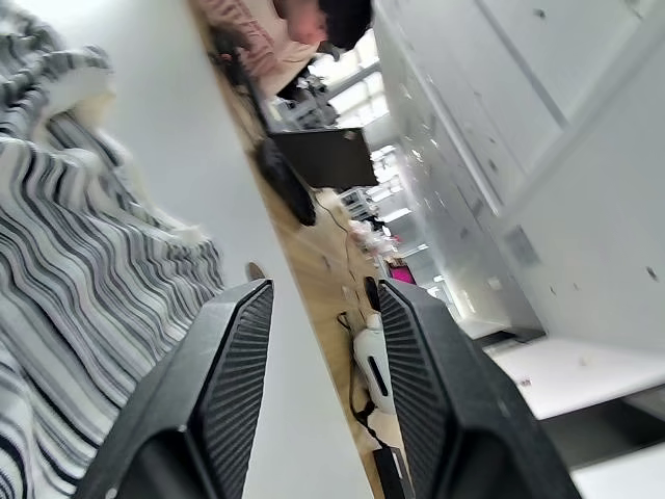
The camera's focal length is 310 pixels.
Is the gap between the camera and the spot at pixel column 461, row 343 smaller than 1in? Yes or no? no
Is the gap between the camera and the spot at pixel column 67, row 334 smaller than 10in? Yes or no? yes
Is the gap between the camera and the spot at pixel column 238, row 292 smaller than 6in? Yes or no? yes
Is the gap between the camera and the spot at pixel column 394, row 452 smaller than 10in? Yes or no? no
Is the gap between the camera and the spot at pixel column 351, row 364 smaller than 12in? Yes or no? no
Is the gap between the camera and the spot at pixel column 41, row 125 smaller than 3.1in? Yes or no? no
